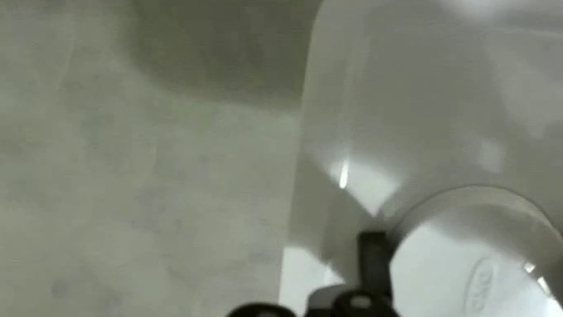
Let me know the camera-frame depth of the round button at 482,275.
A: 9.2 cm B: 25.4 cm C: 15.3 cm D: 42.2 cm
C
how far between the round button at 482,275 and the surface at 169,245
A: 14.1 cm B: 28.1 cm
B
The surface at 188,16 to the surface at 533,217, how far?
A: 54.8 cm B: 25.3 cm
B
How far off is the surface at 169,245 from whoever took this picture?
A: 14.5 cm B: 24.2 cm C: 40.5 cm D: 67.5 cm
C
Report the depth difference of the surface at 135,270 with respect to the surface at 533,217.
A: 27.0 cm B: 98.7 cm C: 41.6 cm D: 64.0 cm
A
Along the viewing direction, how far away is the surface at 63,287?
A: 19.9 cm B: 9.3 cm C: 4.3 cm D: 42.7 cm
D
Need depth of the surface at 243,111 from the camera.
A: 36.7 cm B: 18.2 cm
A
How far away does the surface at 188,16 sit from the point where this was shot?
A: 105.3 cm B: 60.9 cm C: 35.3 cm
C
